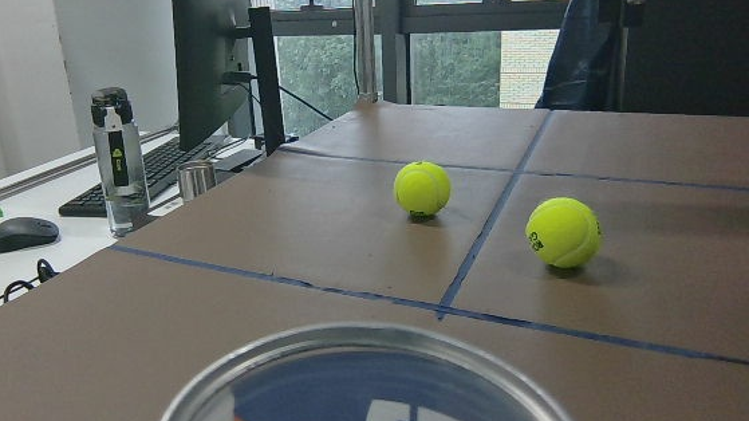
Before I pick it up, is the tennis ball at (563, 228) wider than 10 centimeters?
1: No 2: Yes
1
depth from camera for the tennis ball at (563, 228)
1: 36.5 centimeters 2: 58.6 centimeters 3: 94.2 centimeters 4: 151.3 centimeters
2
